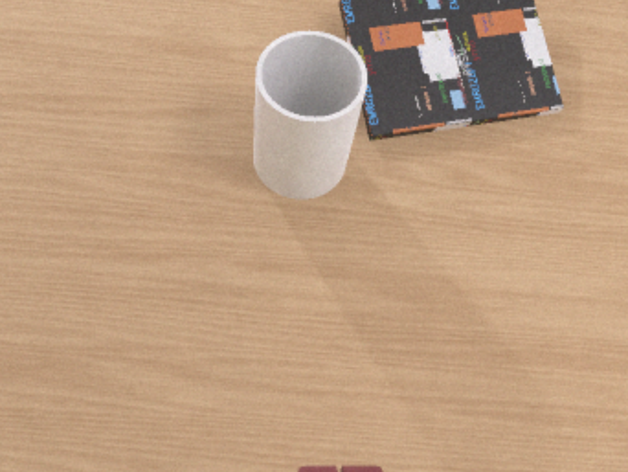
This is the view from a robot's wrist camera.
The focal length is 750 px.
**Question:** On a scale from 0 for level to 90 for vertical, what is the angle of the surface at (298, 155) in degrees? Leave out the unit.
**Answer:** 90

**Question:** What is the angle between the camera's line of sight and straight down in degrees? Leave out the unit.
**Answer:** 27

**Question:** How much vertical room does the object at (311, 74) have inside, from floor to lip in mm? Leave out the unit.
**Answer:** 64

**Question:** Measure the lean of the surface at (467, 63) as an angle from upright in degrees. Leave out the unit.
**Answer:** 78

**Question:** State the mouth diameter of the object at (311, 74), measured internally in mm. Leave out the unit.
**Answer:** 47

